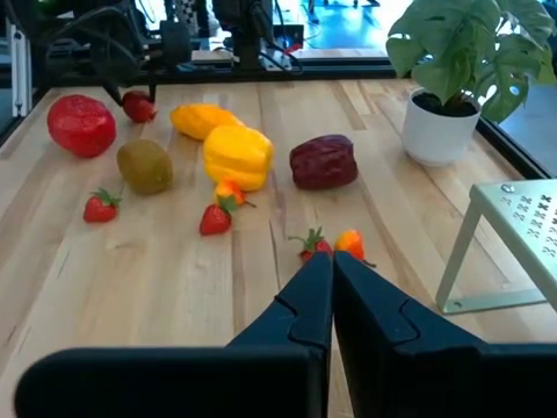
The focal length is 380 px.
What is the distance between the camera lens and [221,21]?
2.198 ft

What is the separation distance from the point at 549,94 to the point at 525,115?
0.499 metres

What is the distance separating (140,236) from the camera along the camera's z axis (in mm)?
418

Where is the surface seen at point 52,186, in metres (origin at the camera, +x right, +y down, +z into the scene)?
(-0.278, -0.028, 0.484)

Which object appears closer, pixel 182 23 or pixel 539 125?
pixel 182 23

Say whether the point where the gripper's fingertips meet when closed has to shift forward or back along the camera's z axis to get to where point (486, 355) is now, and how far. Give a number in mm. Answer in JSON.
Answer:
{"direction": "back", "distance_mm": 74}

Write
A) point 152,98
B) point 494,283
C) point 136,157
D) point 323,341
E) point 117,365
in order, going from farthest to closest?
point 152,98
point 136,157
point 494,283
point 323,341
point 117,365

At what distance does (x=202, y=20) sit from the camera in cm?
72.7

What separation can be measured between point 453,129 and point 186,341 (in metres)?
0.392

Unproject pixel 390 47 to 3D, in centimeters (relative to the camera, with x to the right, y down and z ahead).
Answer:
(12.8, -18.5, 42.2)

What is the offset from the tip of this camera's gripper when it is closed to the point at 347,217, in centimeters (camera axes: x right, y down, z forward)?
(6.3, -0.8, 33.3)

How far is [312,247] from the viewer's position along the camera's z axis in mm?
370

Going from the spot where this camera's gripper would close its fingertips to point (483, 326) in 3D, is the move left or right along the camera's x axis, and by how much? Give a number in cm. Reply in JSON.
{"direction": "right", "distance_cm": 16.7}

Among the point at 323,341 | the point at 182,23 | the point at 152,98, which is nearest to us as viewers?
the point at 323,341

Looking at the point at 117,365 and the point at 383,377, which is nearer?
the point at 117,365

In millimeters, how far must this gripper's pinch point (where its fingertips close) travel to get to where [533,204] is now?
212

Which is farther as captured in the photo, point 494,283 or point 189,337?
point 494,283

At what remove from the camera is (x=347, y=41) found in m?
3.134

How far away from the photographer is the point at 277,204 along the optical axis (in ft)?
1.502

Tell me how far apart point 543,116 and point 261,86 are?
8.464 feet

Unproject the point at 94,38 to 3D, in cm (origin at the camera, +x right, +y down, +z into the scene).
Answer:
(-22.2, -20.6, 47.0)

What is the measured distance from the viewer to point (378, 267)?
38.3 centimetres

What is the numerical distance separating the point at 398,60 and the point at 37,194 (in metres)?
0.453

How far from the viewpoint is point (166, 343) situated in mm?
322

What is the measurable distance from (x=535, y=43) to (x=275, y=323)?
43.5cm

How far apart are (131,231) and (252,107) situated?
324mm

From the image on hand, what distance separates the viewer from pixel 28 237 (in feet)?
1.369
